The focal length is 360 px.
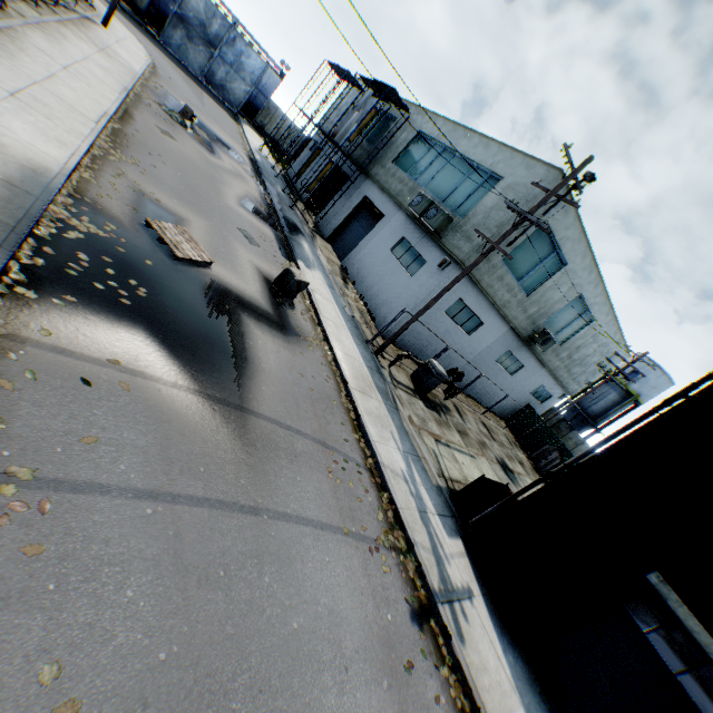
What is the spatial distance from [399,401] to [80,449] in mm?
10045

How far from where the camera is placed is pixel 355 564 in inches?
243

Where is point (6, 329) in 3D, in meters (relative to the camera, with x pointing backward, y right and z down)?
(-4.46, -4.39, -0.34)

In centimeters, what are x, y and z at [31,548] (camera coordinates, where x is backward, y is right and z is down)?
(-327, -298, 176)

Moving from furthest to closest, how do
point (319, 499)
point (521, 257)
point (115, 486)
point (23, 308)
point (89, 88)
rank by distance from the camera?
point (521, 257)
point (89, 88)
point (319, 499)
point (23, 308)
point (115, 486)

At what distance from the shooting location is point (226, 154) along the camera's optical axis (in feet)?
68.8

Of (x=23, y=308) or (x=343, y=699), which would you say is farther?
(x=23, y=308)

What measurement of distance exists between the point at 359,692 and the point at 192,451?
12.8 ft

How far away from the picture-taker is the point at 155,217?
9.32 meters

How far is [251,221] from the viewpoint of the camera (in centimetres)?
1545

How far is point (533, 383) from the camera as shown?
25.4 metres

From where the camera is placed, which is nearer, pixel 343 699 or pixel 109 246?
pixel 343 699

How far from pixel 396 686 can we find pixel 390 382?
9420 mm

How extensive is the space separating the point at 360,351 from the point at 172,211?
7.56m

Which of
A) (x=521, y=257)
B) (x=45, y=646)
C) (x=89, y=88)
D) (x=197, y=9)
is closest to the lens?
(x=45, y=646)

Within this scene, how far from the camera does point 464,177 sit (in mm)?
17875

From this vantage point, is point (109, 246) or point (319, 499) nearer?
point (319, 499)

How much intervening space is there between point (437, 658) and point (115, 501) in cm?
575

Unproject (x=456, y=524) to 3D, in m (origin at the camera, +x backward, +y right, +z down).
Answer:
(-9.59, 2.68, 4.51)

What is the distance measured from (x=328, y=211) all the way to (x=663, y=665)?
24.6 meters

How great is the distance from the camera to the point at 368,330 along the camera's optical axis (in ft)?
54.4

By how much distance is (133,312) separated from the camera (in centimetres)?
634

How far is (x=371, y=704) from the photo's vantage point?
466cm
